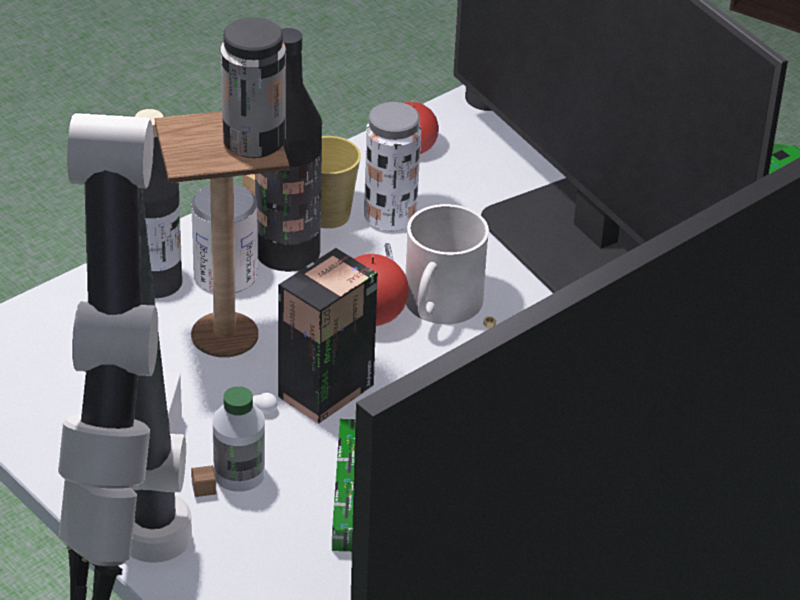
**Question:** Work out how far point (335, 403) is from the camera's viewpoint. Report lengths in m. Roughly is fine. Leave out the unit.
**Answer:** 2.5

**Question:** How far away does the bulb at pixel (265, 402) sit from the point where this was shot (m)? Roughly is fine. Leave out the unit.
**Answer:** 2.4

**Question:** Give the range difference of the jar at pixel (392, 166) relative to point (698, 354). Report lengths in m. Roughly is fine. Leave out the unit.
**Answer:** 0.6

